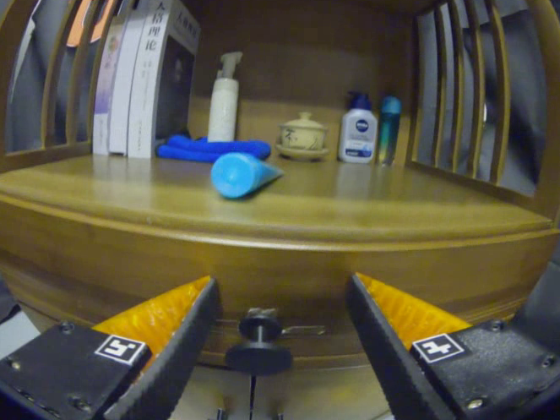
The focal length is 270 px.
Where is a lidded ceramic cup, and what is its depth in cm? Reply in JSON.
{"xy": [301, 137], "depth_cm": 39.9}
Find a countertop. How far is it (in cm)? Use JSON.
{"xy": [328, 204], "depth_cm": 18.6}
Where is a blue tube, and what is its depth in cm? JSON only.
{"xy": [241, 174], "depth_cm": 17.8}
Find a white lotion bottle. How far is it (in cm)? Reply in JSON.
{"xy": [358, 132], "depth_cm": 43.9}
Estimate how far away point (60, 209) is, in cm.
12.7
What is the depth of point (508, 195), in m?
0.212
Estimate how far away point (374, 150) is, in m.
0.476
